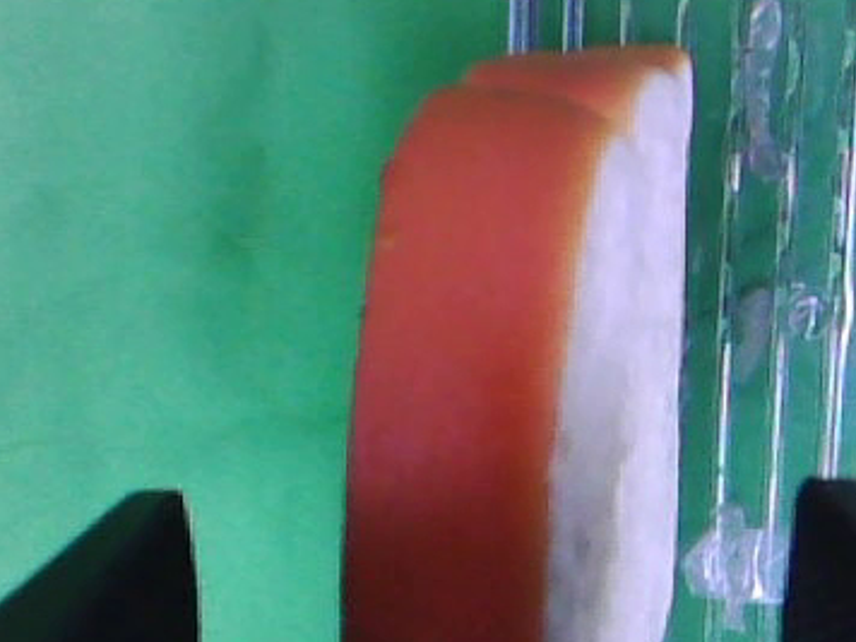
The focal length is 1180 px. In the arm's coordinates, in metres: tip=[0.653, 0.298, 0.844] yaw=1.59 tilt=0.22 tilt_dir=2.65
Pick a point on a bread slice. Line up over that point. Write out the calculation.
Bread slice: at (513, 453)
Where the gripper would land: (484, 569)
Error right in the picture: about 0.000 m
Error up in the picture: about 0.017 m
Picture right, in the arm's axes = (cos(yaw), sin(yaw)) = (cos(1.59), sin(1.59)) = (-0.019, 1.000)
Picture up, in the arm's axes = (-sin(yaw), cos(yaw)) = (-1.000, -0.019)
Move = error right * picture right + error up * picture up = 0.000 * (-0.019, 1.000) + 0.017 * (-1.000, -0.019) = (-0.017, 0.000) m
Target = tip + move = (0.653, 0.298) + (-0.017, 0.000) = (0.636, 0.298) m
Distance to move = sqrt((-0.017)^2 + 0.000^2) = 0.017 m
Lined up to begin with (within 0.02 m)? 0.017 < 0.02, so yes
